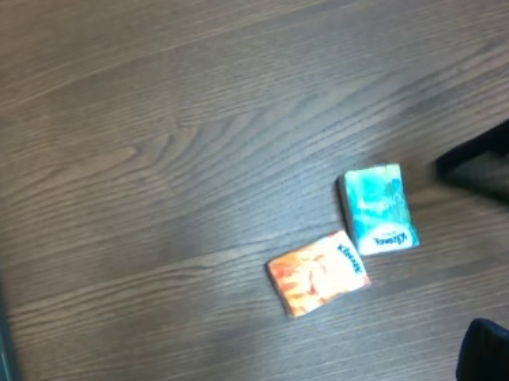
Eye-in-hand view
| the teal packet lateral position vs fingertips | Right 6.2 inches |
| estimated depth of the teal packet | 14.8 inches |
